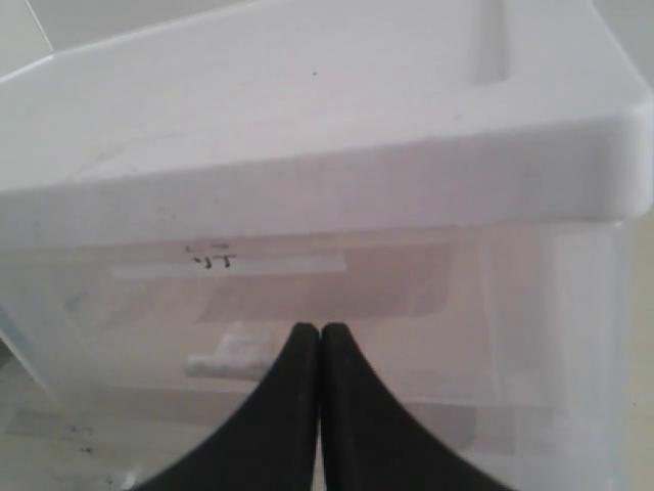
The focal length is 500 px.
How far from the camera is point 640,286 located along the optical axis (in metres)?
0.331

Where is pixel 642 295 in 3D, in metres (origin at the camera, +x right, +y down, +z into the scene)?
(0.202, 0.045, 0.325)

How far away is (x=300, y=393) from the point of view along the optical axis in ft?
0.282

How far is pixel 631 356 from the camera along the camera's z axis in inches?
11.45

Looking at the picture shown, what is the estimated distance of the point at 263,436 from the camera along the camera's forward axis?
7.1 centimetres

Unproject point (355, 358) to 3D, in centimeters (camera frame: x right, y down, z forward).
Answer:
(0.6, 2.6, 9.7)

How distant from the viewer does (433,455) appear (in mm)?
67

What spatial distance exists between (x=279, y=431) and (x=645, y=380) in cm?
27.7

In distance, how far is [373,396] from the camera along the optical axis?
8.5 cm

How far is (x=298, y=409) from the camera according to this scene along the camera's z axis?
0.081m

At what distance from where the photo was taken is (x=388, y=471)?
0.063 metres

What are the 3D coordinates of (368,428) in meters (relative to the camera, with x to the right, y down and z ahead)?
(0.006, 0.030, 0.075)

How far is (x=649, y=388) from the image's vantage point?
271 mm
